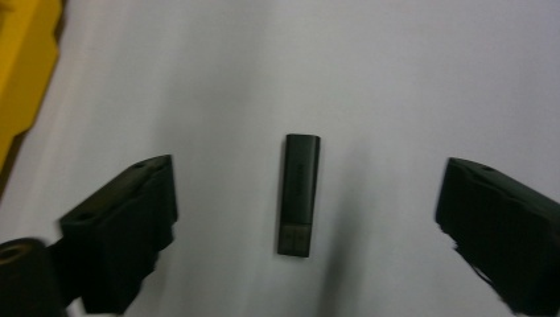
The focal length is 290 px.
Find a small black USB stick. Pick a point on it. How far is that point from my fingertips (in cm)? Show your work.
Where the fingertips would meet: at (304, 177), depth ≈ 11.4 cm
Small black USB stick: at (299, 192), depth ≈ 14.4 cm
Forward = object depth − fingertip depth = 14.4 − 11.4 = 3.0 cm
Right of the fingertips ≈ 0.0 cm
Down from the fingertips ≈ 0.9 cm
Total distance = √(forward² + right² + down²) = √(3.0² + 0.0² + 0.9²) = 3.1 cm
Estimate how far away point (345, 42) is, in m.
0.166
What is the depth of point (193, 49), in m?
0.172
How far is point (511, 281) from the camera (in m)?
0.065
